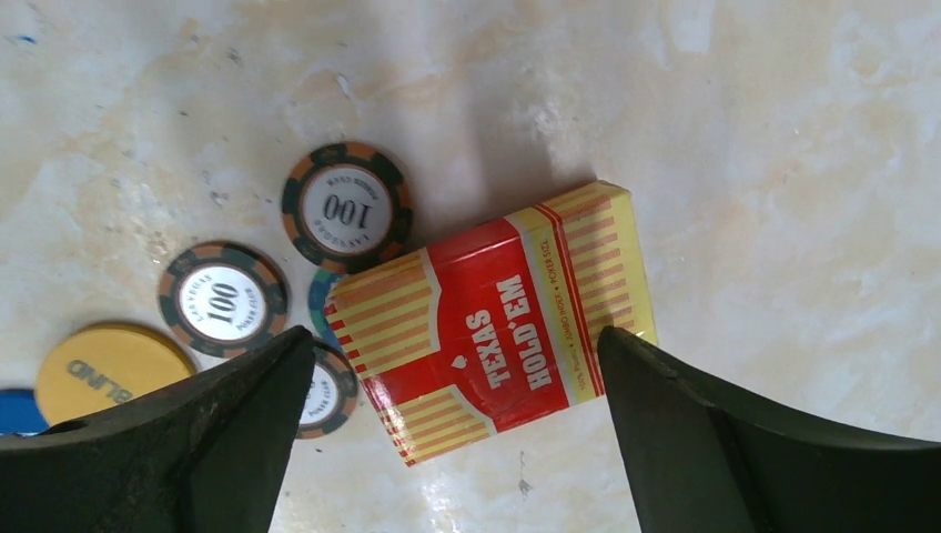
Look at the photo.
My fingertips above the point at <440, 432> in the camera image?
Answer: Yes.
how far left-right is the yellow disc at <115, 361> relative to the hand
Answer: Should be 0.113 meters to the left.
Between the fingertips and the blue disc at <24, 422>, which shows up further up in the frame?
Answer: In the frame, the fingertips appear further up.
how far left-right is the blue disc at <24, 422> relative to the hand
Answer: Should be 0.147 meters to the left.
